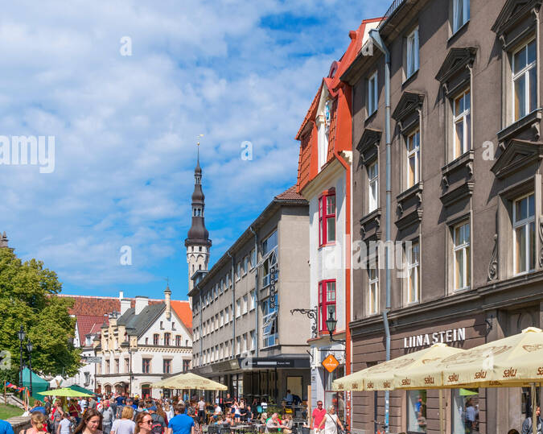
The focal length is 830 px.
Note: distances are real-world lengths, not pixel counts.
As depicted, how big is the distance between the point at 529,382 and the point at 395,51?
19.9 m

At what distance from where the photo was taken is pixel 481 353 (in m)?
11.9

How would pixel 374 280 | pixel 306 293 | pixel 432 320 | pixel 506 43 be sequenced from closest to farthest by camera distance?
1. pixel 506 43
2. pixel 432 320
3. pixel 374 280
4. pixel 306 293

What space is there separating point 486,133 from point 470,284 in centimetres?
425

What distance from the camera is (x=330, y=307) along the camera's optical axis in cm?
3416

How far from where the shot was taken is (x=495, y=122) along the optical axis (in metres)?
21.3

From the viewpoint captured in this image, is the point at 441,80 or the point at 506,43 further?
the point at 441,80

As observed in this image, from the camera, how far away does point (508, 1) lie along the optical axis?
20.4 meters

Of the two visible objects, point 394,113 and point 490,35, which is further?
point 394,113

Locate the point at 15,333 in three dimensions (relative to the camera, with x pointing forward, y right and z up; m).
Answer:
(57.06, -16.89, -7.84)

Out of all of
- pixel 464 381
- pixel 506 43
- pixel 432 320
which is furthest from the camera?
pixel 432 320

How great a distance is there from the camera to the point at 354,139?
110 feet

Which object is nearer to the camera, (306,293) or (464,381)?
(464,381)

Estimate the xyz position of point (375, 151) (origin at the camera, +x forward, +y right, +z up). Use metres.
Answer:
(30.62, 3.83, 2.39)

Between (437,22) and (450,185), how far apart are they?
17.8 ft

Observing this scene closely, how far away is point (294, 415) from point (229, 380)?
91.4 ft

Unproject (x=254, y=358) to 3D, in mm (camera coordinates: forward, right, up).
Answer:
(38380, -781, -6555)

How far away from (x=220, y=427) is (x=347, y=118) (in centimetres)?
1339

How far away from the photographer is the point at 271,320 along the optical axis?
4954 centimetres

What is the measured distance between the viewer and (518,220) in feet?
66.0

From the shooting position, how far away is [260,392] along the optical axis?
180 ft

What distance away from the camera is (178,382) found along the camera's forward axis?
34.8 meters

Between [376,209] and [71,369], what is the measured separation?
3927 cm
